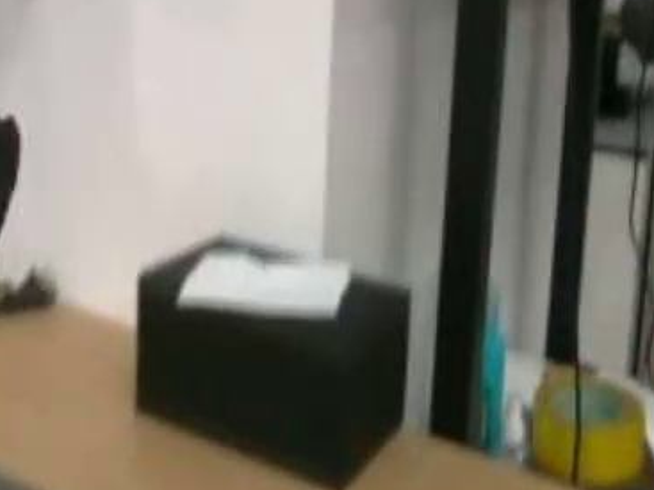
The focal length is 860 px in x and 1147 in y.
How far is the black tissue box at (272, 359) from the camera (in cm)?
70.2
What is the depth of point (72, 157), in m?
0.915
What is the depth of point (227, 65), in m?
0.815
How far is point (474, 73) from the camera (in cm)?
82.6
